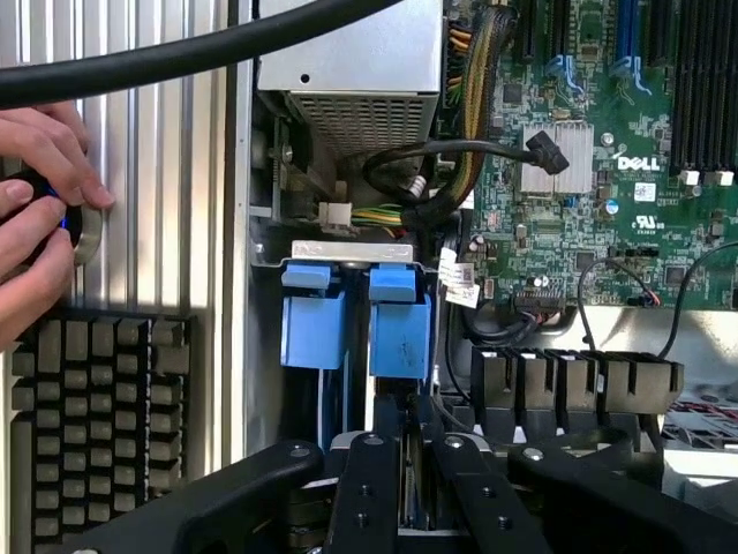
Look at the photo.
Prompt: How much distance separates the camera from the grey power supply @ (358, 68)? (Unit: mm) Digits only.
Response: 153

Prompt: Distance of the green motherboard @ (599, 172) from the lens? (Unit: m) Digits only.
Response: 0.294

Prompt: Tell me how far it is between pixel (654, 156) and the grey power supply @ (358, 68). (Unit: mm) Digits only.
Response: 236

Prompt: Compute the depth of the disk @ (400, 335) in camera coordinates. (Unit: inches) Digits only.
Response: 6.5

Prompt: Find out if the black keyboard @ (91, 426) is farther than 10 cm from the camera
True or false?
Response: True

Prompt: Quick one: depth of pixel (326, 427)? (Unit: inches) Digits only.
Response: 7.9

